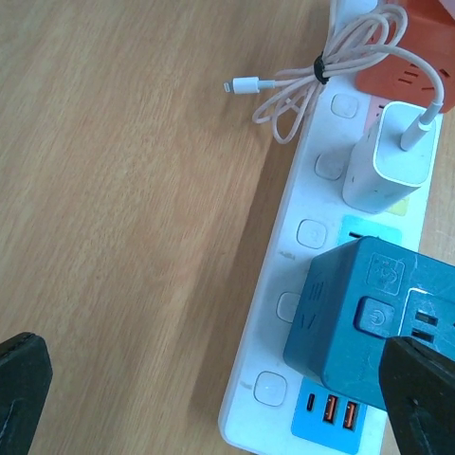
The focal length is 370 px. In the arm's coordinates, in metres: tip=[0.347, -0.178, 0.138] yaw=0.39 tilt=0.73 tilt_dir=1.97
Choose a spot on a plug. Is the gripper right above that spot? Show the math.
Plug: pixel (385, 172)
Where the gripper would land: (217, 340)
Error right in the picture: about 0.075 m
Error up in the picture: about 0.075 m
Picture right, in the arm's axes = (cos(yaw), sin(yaw)) = (cos(0.39), sin(0.39)) = (0.925, 0.380)
Picture up, in the arm's axes = (-sin(yaw), cos(yaw)) = (-0.380, 0.925)
Move = error right * picture right + error up * picture up = 0.075 * (0.925, 0.380) + 0.075 * (-0.380, 0.925) = (0.041, 0.098) m
Target = tip + move = (0.347, -0.178) + (0.041, 0.098) = (0.388, -0.080) m
Distance to move = sqrt(0.041^2 + 0.098^2) = 0.106 m
Lined up (within 0.02 m)? 0.106 >= 0.02, so no
